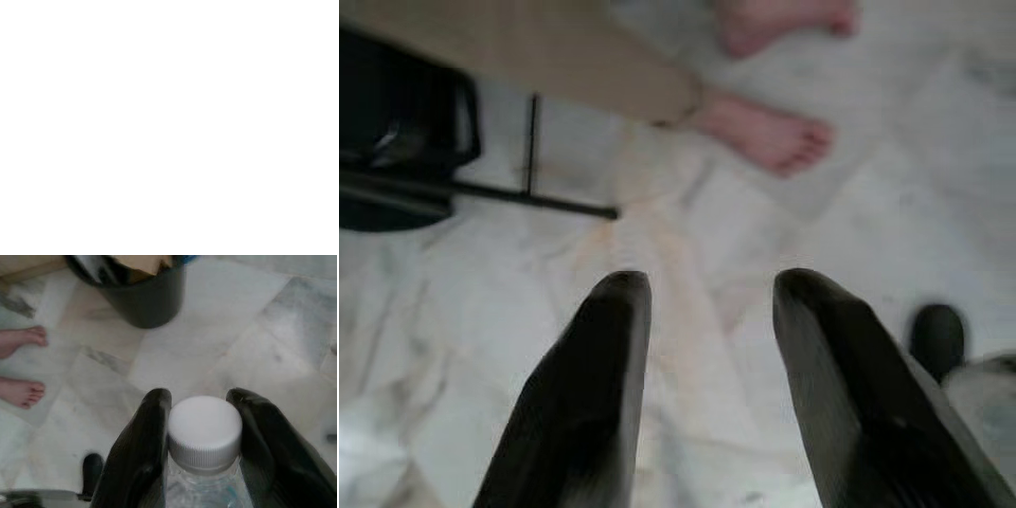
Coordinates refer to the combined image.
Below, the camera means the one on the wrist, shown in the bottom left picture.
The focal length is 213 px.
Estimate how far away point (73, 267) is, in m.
0.479
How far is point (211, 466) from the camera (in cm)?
7.1
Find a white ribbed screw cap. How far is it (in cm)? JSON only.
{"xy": [205, 435], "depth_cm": 7.1}
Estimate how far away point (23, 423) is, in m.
0.734
